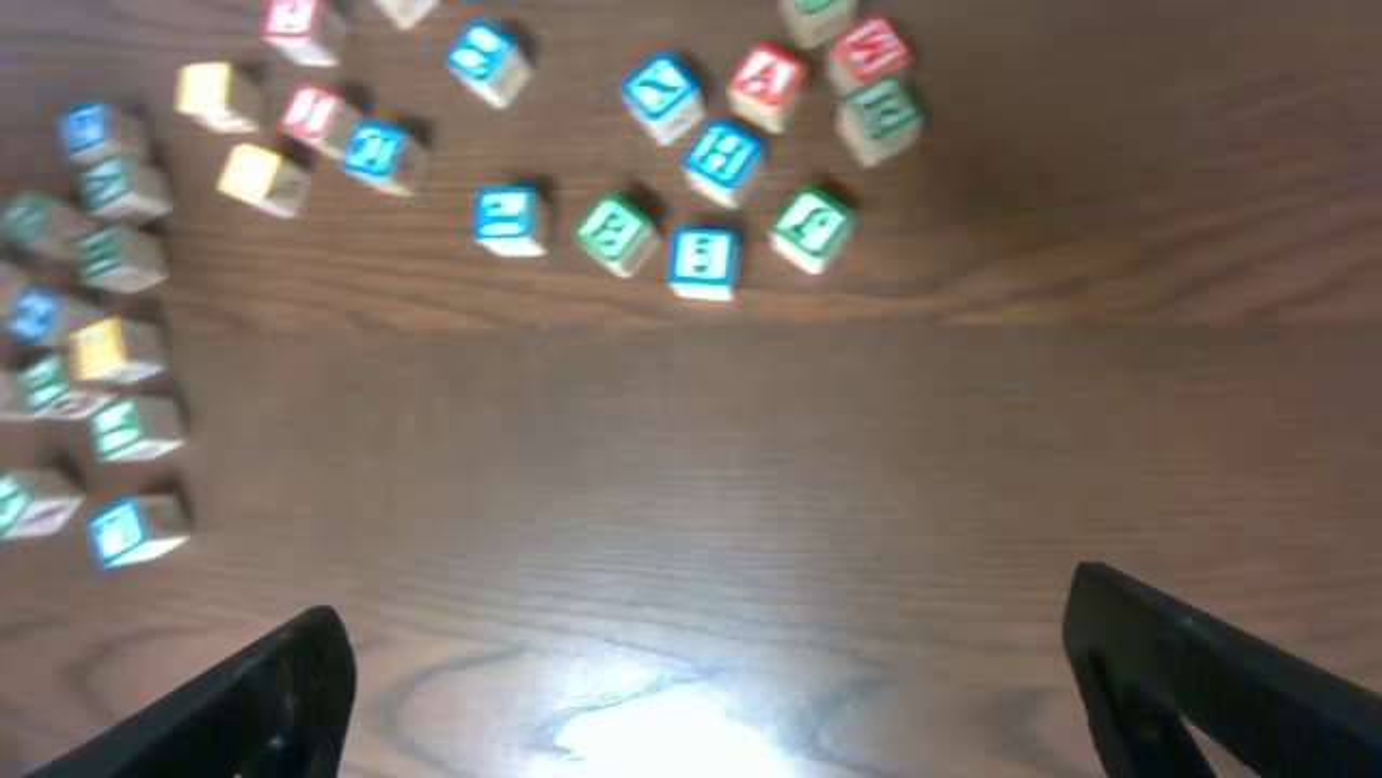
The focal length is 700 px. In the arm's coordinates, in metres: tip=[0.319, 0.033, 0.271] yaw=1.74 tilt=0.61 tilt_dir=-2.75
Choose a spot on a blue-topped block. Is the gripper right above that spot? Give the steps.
Blue-topped block: pixel (702, 271)
Where the gripper would land: (767, 538)
Gap right in the picture ≈ -0.030 m
Gap up in the picture ≈ 0.136 m
Picture right, in the arm's axes = (cos(yaw), sin(yaw)) = (cos(1.74), sin(1.74)) = (-0.168, 0.986)
Picture up, in the arm's axes = (-sin(yaw), cos(yaw)) = (-0.986, -0.168)
Move = gap right × picture right + gap up × picture up = -0.030 × (-0.168, 0.986) + 0.136 × (-0.986, -0.168) = (-0.129, -0.052) m
New position = tip + move = (0.319, 0.033) + (-0.129, -0.052) = (0.190, -0.019) m
Length of the move = √((-0.129)² + (-0.052)²) = 0.139 m
Lined up (within 0.02 m)? 0.139 ≥ 0.02, so no
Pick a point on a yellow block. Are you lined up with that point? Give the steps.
Yellow block: pixel (251, 163)
Where the gripper would land: (767, 538)
Gap right in the picture ≈ -0.301 m
Gap up in the picture ≈ 0.217 m
Picture right, in the arm's axes = (cos(yaw), sin(yaw)) = (cos(1.74), sin(1.74)) = (-0.168, 0.986)
Picture up, in the arm's axes = (-sin(yaw), cos(yaw)) = (-0.986, -0.168)
Move = gap right × picture right + gap up × picture up = -0.301 × (-0.168, 0.986) + 0.217 × (-0.986, -0.168) = (-0.163, -0.333) m
New position = tip + move = (0.319, 0.033) + (-0.163, -0.333) = (0.156, -0.300) m
Length of the move = √((-0.163)² + (-0.333)²) = 0.371 m
Lined up (within 0.02 m)? 0.371 ≥ 0.02, so no
